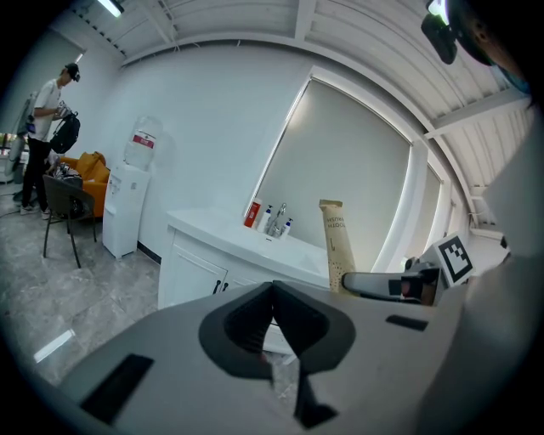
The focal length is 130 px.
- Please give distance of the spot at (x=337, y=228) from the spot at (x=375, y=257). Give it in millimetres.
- 1646 millimetres.
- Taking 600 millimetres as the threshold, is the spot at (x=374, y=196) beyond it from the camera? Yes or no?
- Yes.
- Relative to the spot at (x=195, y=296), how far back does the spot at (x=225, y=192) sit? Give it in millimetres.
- 437 millimetres.
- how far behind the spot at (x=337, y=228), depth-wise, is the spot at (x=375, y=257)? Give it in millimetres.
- 1083 millimetres.
